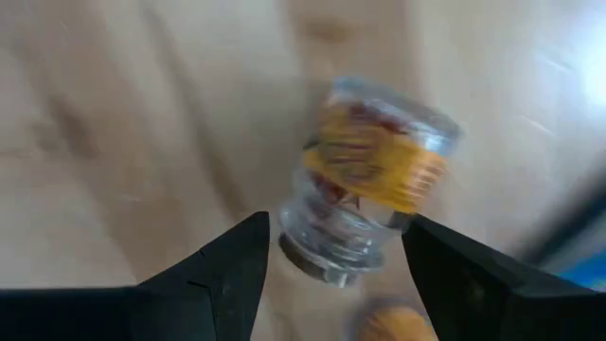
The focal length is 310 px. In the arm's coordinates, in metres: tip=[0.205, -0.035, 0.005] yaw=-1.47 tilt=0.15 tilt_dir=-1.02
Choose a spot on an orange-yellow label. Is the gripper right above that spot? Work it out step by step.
Orange-yellow label: at (366, 156)
Going straight down, the gripper lands at: (338, 225)
Offset right in the picture ~ 0.006 m
Offset up in the picture ~ 0.027 m
Picture right, in the arm's axes = (cos(yaw), sin(yaw)) = (cos(-1.47), sin(-1.47)) = (0.101, -0.995)
Picture up, in the arm's axes = (-sin(yaw), cos(yaw)) = (0.995, 0.101)
Move = offset right * picture right + offset up * picture up = 0.006 * (0.101, -0.995) + 0.027 * (0.995, 0.101) = (0.027, -0.003) m
Target = tip + move = (0.205, -0.035) + (0.027, -0.003) = (0.232, -0.038) m
Length of the move = sqrt(0.027**2 + (-0.003)**2) = 0.027 m
Lined up (within 0.02 m)? 0.027 >= 0.02, so no
